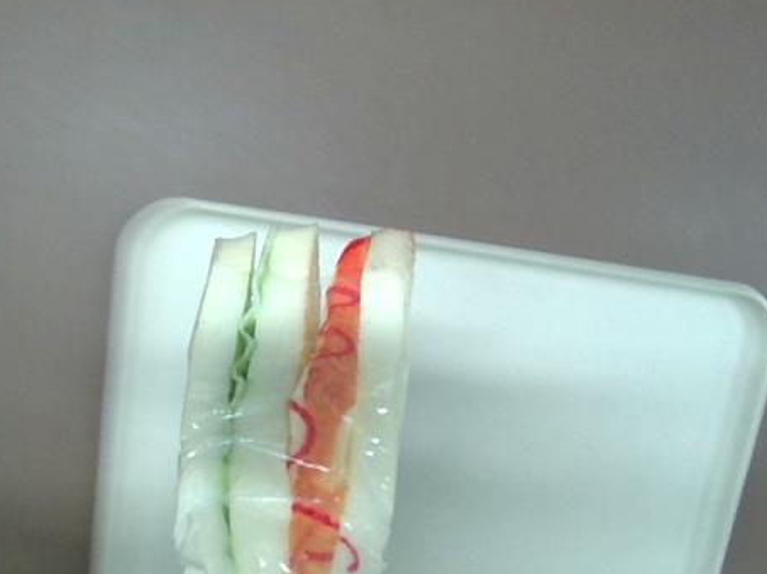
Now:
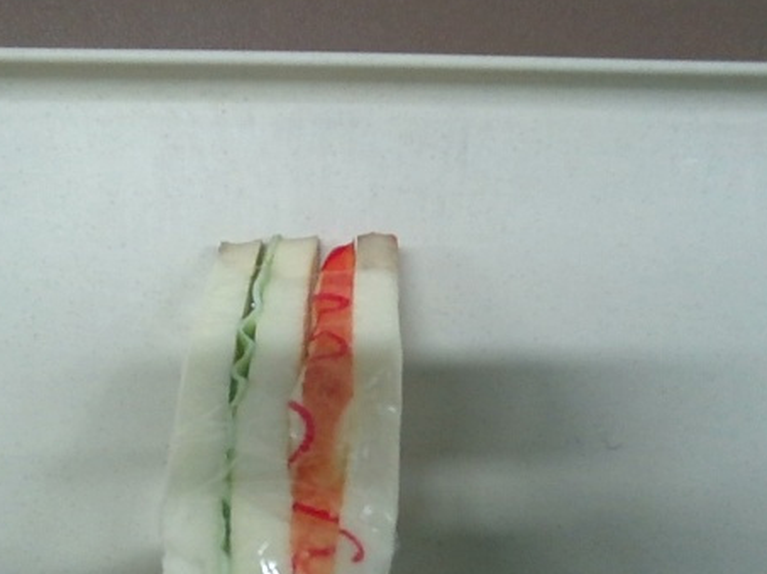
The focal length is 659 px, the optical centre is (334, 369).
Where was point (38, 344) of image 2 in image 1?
hidden
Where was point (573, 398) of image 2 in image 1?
[580, 422]
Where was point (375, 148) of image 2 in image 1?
[508, 291]
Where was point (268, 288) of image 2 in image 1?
moved
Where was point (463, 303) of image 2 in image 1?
[536, 370]
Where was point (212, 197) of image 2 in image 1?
[429, 304]
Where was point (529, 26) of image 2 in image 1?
[588, 245]
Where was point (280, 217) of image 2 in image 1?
[459, 318]
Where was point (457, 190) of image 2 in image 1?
[543, 316]
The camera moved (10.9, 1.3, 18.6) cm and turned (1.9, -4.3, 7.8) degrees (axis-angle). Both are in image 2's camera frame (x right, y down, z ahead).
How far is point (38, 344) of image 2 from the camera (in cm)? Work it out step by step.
Match in image 1: hidden, so can't triangulate
Depth ≈ 18.1 cm
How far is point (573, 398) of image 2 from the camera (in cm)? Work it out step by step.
Match in image 1: (580, 422)
Lens distortion: small
Without the rotation = (580, 422) rotated by (-1.9, 4.3, -7.8) degrees = (645, 408)
Parallax in x = 645 − 573 = 72 px
Pixels from centre = 645 − 334 = 311 px
Depth = (focal length × move right − pixels from centre × move ahead) / parallax = (659 × 10.9 − 311 × 18.6) / 72 = (7183.1 − 5784.6) / 72 = 1398.5 / 72 = 19.4 cm
